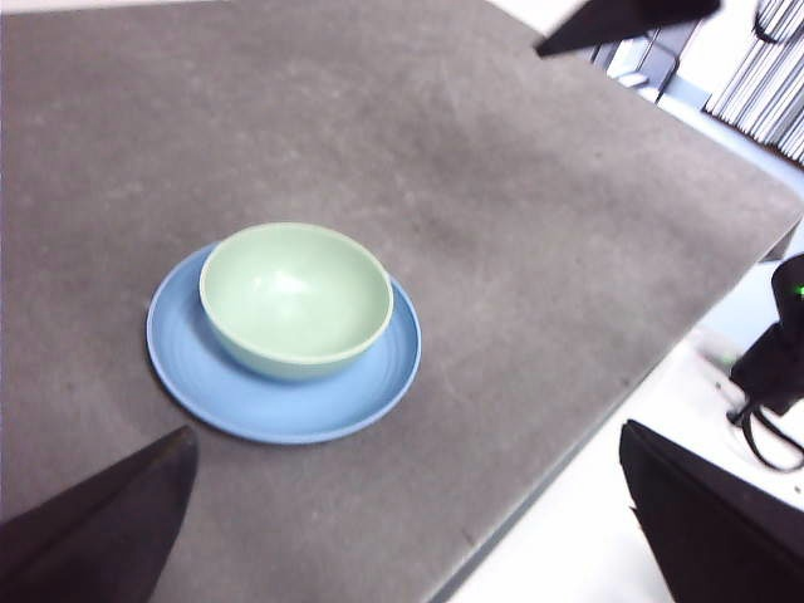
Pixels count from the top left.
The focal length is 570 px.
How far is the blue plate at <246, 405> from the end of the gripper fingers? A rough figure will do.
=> The fingertips are 300 mm from the blue plate at <246, 405>.
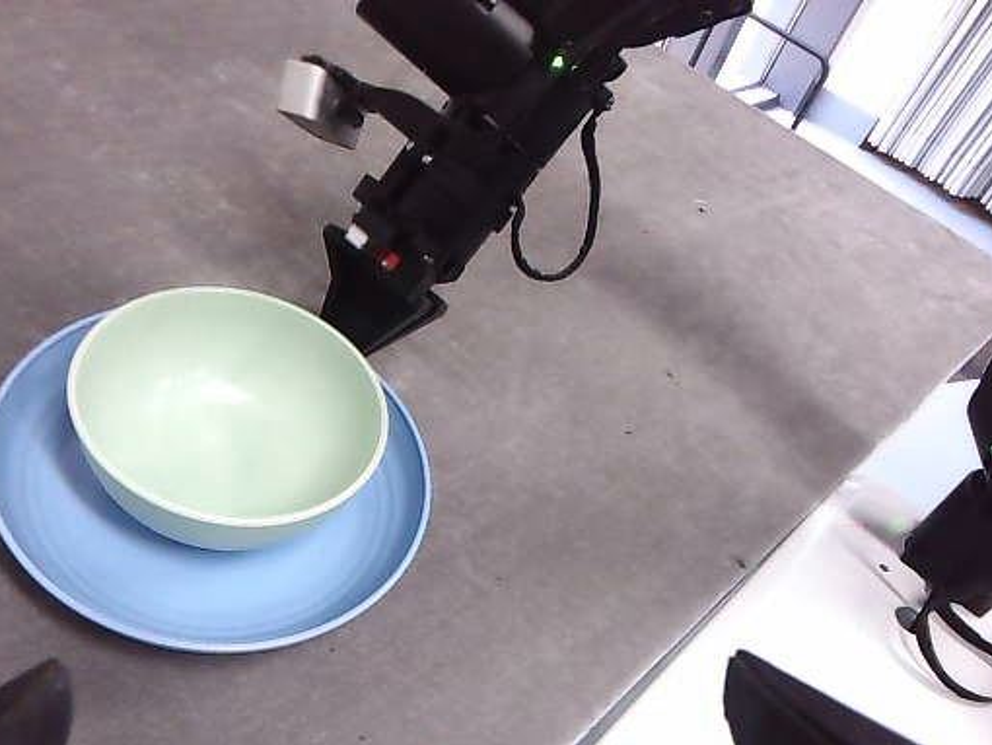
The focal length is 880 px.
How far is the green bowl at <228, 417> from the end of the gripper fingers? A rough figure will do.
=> The fingertips are 358 mm from the green bowl at <228, 417>.
